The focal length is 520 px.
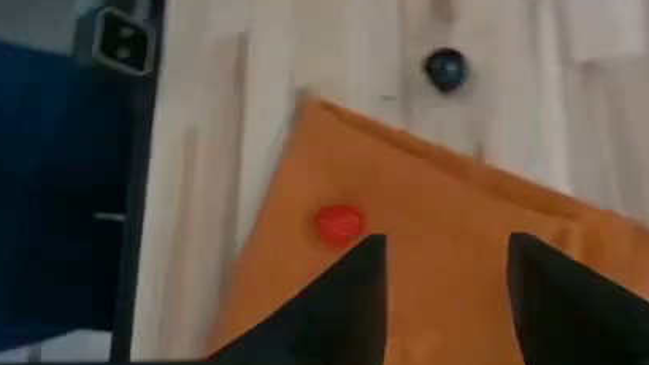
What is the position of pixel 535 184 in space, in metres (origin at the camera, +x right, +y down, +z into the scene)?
(0.109, 0.001, 0.254)

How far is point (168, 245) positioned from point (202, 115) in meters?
0.099

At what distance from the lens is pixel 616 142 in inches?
9.40

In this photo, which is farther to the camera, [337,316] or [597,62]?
[597,62]

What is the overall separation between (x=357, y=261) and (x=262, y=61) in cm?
31.4

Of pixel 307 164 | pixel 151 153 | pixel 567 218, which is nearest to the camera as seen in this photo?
pixel 567 218

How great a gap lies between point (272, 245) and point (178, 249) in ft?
0.291

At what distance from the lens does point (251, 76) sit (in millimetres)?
386

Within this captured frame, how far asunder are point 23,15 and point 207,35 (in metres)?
1.987

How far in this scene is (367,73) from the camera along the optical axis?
33.0 cm

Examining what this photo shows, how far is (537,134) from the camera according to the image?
0.262 meters

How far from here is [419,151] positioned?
0.972ft

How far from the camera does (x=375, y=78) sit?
326mm

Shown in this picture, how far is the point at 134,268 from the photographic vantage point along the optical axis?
417mm

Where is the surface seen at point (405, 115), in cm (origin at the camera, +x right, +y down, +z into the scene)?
(5.0, -4.1, 30.9)

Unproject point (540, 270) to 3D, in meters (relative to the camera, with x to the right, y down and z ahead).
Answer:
(0.036, 0.015, 0.081)

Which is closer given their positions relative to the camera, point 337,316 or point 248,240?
point 337,316

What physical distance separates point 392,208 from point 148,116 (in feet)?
0.801

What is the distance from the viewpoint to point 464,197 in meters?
0.269

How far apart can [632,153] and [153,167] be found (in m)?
0.341

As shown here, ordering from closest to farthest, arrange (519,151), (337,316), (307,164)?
(337,316), (519,151), (307,164)

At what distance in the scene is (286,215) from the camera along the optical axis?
0.338m

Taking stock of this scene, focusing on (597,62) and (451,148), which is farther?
(451,148)
